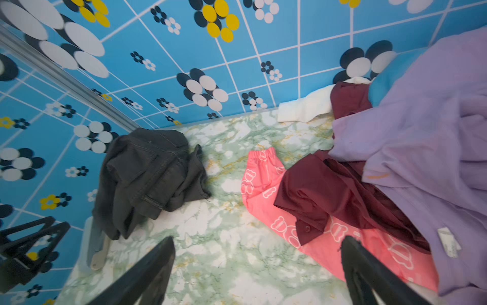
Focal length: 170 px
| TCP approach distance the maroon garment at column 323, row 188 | 0.189 m |
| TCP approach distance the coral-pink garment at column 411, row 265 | 0.087 m |
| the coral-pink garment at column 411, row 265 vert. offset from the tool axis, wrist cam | 0.169 m down |
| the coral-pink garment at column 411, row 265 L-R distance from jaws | 0.230 m to the right |
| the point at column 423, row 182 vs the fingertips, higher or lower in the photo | higher |
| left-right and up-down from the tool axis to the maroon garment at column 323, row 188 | 0.128 m to the right, then 0.118 m down |
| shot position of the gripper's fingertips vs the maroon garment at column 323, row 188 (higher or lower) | lower |
